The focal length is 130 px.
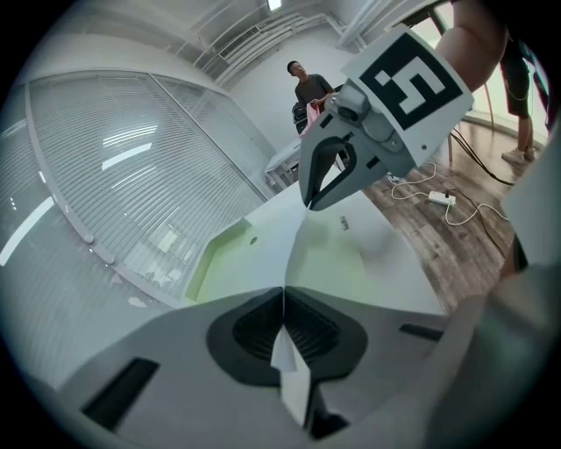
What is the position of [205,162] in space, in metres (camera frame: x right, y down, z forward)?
(-0.544, -0.405, 0.799)

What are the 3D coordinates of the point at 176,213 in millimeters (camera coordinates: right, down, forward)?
(-484, -32, 501)

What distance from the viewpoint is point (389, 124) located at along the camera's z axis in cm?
8.1

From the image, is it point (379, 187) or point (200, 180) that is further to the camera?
point (379, 187)

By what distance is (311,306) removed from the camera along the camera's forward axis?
0.072m

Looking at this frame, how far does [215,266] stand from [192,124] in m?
1.136

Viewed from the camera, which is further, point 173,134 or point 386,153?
point 173,134

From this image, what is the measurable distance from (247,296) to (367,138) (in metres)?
0.173

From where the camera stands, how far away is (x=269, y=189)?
1397 mm

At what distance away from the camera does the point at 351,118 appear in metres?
0.097

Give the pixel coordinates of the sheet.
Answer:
(337, 255)

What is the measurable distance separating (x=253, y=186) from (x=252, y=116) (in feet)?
6.711

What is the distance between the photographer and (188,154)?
2.249 feet

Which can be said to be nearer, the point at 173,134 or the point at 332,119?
the point at 332,119

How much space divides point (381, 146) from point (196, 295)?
57.6cm

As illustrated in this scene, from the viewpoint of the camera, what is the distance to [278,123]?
2286 millimetres

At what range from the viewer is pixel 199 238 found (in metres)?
0.549

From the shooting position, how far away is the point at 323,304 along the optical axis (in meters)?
0.073
